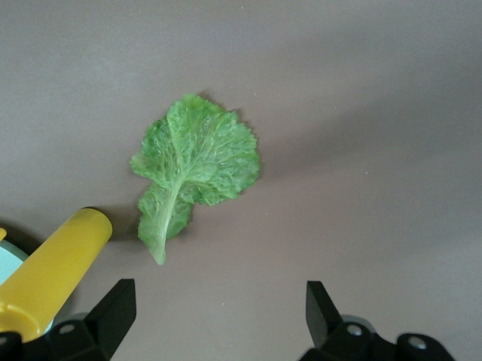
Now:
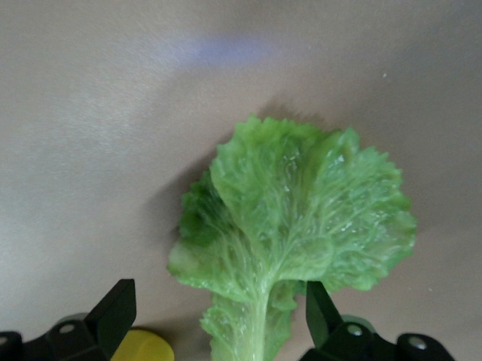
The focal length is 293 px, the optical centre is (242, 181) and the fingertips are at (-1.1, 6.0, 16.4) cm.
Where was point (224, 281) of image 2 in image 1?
[159, 175]
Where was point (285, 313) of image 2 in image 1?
[187, 208]
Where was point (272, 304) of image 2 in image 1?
[180, 195]
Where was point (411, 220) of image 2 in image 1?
[257, 167]
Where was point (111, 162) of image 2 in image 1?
[114, 99]
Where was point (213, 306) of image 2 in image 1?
[149, 190]
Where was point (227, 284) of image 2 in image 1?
[160, 177]
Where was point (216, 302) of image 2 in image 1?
[151, 188]
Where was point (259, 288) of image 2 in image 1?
[175, 183]
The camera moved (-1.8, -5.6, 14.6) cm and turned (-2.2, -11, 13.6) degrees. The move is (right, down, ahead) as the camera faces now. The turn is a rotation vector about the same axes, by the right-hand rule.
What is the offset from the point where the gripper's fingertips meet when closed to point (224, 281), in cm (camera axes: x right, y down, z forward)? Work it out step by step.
Match in image 1: (159, 175)
Lens distortion: small
Without the rotation = (159, 175) rotated by (2.2, 11, -13.6) degrees = (216, 177)
Disparity in y = 177 - 281 = -104 px
Pixels from centre = 177 - 181 = -4 px
Depth = (focal length * move down - pixels from centre * move ahead) / disparity = (293 * (-5.6) - (-4) * 14.6) / (-104) = (-1640.8 - (-58.4)) / (-104) = -1582.4 / (-104) = 15.2 cm
Right of the camera = (x - centre x) * depth / focal length = (224 - 242) * 15.2 / 293 = -0.9 cm
Down from the camera = (y - centre y) * depth / focal length = (281 - 181) * 15.2 / 293 = 5.2 cm
Offset = (right, down, depth) - fingertips = (-0.9, 5.2, 15.2) - (-1.1, 6.0, 16.4) = (0.2, -0.8, -1.2) cm
Is that point where the fingertips would close? yes
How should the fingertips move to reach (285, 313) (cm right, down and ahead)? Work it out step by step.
Match in image 1: (187, 208)
Lens distortion: small
Without the rotation = (187, 208) rotated by (2.2, 11, -13.6) degrees = (250, 202)
Disparity in y = 202 - 313 = -111 px
Pixels from centre = 202 - 181 = 21 px
Depth = (focal length * move down - pixels from centre * move ahead) / disparity = (293 * (-5.6) - 21 * 14.6) / (-111) = (-1640.8 - 306.6) / (-111) = -1947.4 / (-111) = 17.5 cm
Right of the camera = (x - centre x) * depth / focal length = (285 - 242) * 17.5 / 293 = 2.6 cm
Down from the camera = (y - centre y) * depth / focal length = (313 - 181) * 17.5 / 293 = 7.9 cm
Offset = (right, down, depth) - fingertips = (2.6, 7.9, 17.5) - (-1.1, 6.0, 16.4) = (3.7, 1.9, 1.1) cm
Is that point where the fingertips would close? no
